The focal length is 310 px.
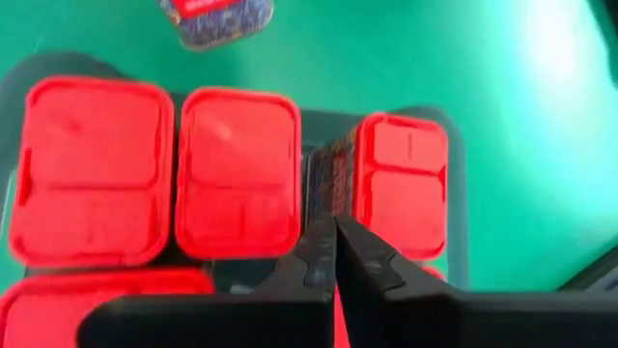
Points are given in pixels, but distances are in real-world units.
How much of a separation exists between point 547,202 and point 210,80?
305 mm

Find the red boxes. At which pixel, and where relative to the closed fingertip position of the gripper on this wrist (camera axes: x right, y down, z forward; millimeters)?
(237, 168), offset (-37, -21, 6)

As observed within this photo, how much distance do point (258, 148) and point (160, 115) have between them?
0.122 ft

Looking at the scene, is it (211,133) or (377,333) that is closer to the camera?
(377,333)

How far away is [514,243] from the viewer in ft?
0.874

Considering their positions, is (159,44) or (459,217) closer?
(159,44)

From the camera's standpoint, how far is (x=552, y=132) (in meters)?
0.293

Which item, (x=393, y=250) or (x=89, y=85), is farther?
(x=89, y=85)

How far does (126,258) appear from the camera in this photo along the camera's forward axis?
0.106 meters

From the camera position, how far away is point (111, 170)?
0.107 meters

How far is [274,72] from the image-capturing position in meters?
0.220

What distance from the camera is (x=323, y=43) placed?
23.3 cm

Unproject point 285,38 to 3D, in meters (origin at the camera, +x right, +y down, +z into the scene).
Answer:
(-0.018, -0.098, 0.224)

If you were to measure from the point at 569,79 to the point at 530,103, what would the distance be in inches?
2.45

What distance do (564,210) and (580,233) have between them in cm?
2.8

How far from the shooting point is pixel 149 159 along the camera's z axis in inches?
4.37

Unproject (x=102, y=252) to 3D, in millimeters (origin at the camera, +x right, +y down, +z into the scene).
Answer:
(-70, 26, 104)

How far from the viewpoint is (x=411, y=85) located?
0.828 ft
